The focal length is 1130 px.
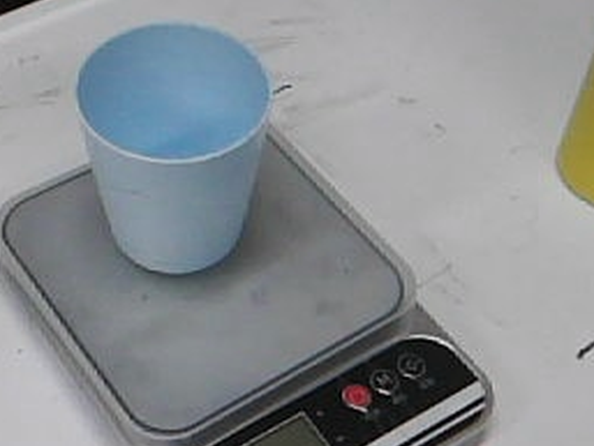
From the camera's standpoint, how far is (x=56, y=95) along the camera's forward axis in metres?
0.59

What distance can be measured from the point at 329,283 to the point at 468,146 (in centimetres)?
14.9

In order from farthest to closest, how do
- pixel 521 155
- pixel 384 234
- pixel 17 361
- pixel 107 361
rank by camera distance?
pixel 521 155 > pixel 384 234 > pixel 17 361 > pixel 107 361

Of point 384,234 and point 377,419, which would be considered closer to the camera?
point 377,419

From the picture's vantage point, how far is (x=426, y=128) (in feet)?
1.96

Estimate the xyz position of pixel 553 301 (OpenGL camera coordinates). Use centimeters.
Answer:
(11.8, -3.7, -52.9)

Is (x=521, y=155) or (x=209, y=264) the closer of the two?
(x=209, y=264)

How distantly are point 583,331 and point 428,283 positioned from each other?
73mm

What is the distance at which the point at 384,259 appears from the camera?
1.610 feet

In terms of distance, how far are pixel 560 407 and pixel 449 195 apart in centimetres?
12.8

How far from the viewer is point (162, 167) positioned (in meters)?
0.41

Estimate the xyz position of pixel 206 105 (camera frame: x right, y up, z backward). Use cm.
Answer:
(-3.7, 4.8, -46.4)

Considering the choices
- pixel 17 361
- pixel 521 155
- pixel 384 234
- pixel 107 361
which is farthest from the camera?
pixel 521 155

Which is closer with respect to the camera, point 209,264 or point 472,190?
point 209,264

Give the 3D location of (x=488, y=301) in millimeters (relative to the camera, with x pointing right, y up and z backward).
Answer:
(88, -36, -526)

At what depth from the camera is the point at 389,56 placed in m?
0.63

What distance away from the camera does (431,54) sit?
63.7 centimetres

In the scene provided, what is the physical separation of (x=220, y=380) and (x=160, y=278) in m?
0.06

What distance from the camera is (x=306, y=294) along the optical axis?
47.5 cm

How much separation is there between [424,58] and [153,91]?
21.8 cm

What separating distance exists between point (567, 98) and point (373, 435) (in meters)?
0.25

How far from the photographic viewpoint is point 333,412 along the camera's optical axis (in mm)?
456

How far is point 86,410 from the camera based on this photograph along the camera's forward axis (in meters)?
0.47
